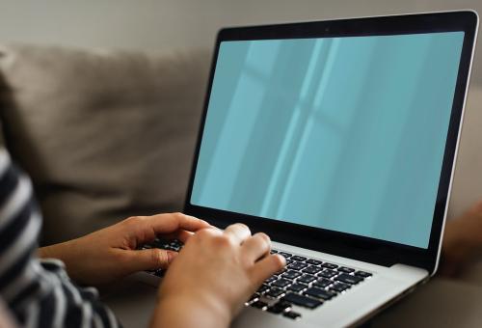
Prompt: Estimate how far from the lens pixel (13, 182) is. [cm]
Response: 63.2cm

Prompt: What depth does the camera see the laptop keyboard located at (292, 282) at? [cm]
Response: 83.4cm

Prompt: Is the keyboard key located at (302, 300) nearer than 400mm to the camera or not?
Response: nope

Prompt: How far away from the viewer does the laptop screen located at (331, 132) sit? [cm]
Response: 96.7cm

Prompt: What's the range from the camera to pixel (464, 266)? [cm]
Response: 92.7cm

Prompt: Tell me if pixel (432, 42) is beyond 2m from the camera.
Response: nope

